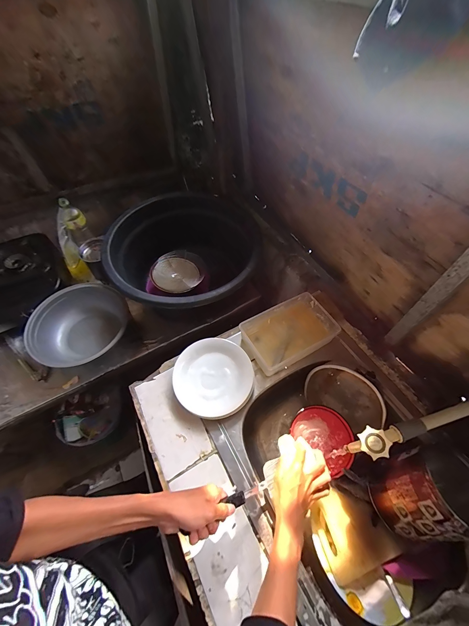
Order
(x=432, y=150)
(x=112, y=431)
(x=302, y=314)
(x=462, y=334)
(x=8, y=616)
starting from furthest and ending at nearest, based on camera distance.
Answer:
1. (x=112, y=431)
2. (x=302, y=314)
3. (x=462, y=334)
4. (x=432, y=150)
5. (x=8, y=616)

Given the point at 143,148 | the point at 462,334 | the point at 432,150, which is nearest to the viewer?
the point at 432,150

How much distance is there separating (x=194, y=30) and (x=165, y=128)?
38.2 centimetres

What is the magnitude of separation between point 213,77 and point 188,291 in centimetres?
82.2

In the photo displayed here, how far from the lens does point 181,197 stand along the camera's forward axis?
963mm

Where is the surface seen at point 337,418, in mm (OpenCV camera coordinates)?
(258, 265, 625)

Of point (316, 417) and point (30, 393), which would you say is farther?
point (30, 393)

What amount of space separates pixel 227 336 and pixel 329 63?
0.658 m

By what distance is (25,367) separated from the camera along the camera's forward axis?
2.561ft

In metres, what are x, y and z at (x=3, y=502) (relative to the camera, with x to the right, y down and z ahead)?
(-0.284, 0.232, 0.306)

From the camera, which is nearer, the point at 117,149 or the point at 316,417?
the point at 316,417

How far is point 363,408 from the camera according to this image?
2.194 ft

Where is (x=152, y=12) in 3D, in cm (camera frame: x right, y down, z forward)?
(-30.6, -112.1, 93.0)

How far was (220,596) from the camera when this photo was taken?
16.96 inches

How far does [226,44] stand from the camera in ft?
2.390

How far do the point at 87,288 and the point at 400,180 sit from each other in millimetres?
933

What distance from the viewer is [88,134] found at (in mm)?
943

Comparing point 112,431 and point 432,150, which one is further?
point 112,431

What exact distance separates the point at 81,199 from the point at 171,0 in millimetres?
754

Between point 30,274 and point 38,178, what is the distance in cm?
36.5

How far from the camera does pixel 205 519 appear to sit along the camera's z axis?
37.1 centimetres

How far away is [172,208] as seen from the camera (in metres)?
0.965

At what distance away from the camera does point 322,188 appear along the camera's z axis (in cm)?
67.7
